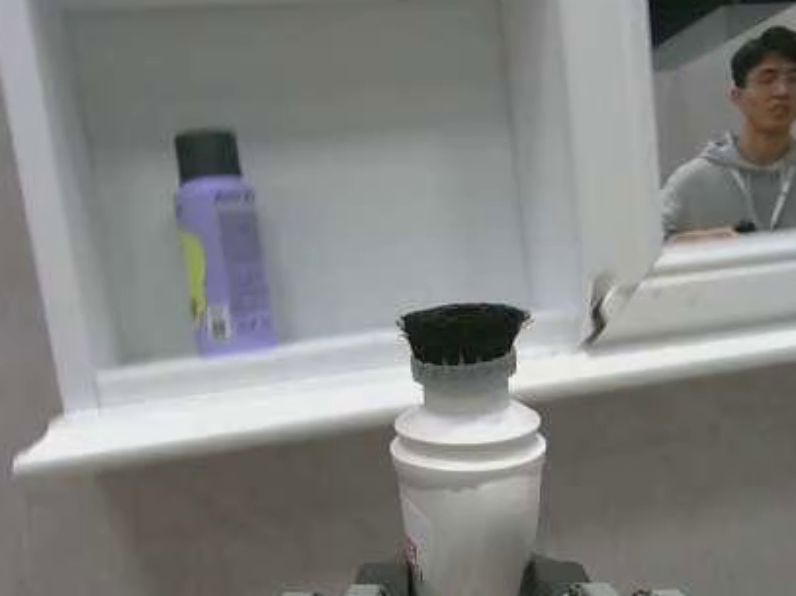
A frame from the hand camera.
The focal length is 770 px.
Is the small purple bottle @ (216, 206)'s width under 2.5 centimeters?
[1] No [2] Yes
1
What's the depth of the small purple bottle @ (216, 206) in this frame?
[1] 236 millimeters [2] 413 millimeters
2
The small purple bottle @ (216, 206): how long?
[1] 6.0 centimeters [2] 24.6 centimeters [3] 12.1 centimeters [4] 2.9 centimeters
3
